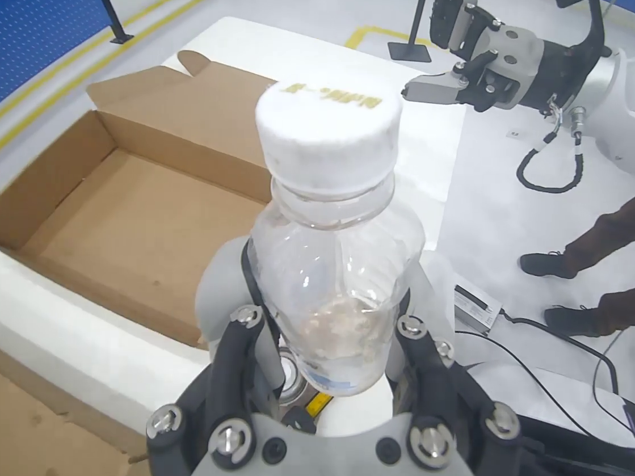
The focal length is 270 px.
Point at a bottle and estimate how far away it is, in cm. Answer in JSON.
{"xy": [332, 249], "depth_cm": 8.7}
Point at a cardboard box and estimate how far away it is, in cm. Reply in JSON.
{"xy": [123, 212], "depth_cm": 36.0}
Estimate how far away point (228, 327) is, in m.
0.091
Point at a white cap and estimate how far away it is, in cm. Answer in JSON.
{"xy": [327, 141], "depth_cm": 6.1}
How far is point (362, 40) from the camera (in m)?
2.049
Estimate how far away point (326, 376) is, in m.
0.125
